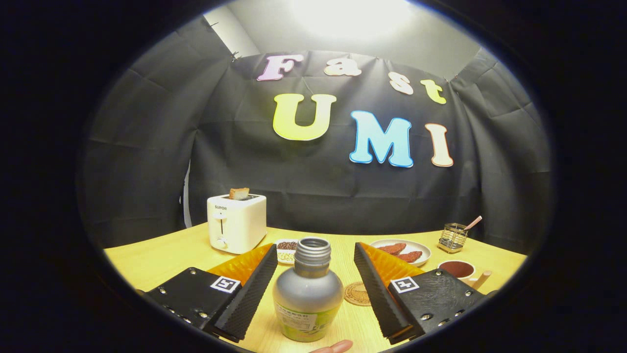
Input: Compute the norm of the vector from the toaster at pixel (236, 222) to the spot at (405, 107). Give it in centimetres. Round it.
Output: Estimated: 96 centimetres.
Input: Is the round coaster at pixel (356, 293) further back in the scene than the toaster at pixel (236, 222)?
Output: no
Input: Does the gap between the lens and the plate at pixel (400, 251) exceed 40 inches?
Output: no
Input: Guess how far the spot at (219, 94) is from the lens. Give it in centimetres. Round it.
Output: That's 70 centimetres.
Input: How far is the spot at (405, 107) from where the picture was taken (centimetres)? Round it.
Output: It's about 70 centimetres away.
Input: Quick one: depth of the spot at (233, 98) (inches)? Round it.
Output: Somewhere near 28 inches.
